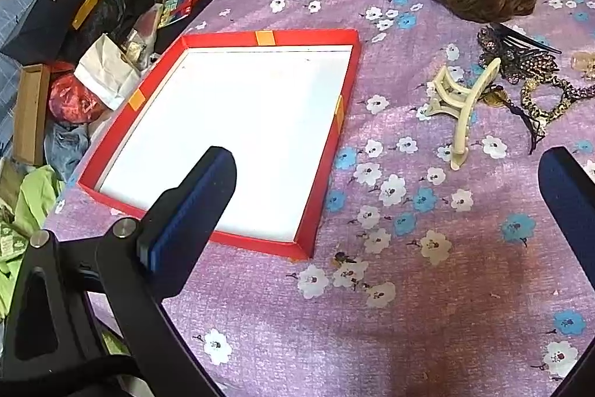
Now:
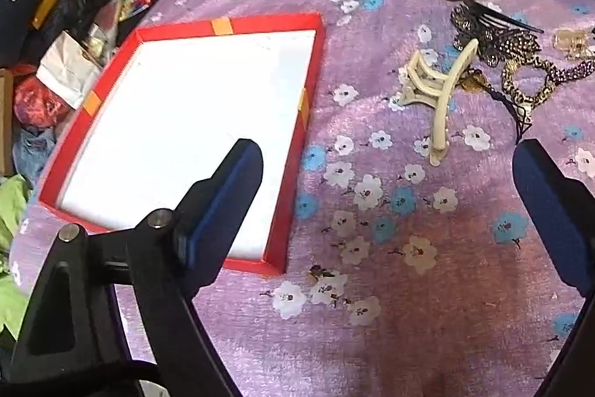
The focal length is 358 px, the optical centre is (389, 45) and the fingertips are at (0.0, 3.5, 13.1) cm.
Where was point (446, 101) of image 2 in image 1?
[468, 113]
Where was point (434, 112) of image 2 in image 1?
[456, 122]
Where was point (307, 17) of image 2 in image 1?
[345, 33]
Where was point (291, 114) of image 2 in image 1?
[327, 119]
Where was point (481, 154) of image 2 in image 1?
[497, 161]
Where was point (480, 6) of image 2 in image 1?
[505, 28]
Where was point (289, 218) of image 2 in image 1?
[319, 210]
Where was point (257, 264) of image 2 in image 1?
[287, 248]
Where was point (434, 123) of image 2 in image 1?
[456, 132]
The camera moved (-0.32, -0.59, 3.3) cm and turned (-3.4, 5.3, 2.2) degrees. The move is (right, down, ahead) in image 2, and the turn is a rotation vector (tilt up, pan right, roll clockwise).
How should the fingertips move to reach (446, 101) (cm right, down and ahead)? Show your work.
Match in image 1: (468, 113)
Lens distortion: too large to triangulate
Depth ≈ 27.7 cm
Right of the camera = (x - centre x) × depth / focal length = (446 - 389) × 27.7 / 358 = 4.4 cm
Down from the camera = (y - centre y) × depth / focal length = (101 - 45) × 27.7 / 358 = 4.3 cm
From the fingertips = (right, down, depth) - fingertips = (4.4, 4.3, 27.7) - (0.0, 3.5, 13.1) = (4.4, 0.8, 14.6) cm
Between the fingers? no
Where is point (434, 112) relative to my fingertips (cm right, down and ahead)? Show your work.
Match in image 1: (456, 122)
Lens distortion: too large to triangulate
Depth ≈ 27.3 cm
Right of the camera = (x - centre x) × depth / focal length = (434 - 389) × 27.3 / 358 = 3.4 cm
Down from the camera = (y - centre y) × depth / focal length = (112 - 45) × 27.3 / 358 = 5.1 cm
From the fingertips = (right, down, depth) - fingertips = (3.4, 5.1, 27.3) - (0.0, 3.5, 13.1) = (3.4, 1.6, 14.2) cm
Between the fingers? no
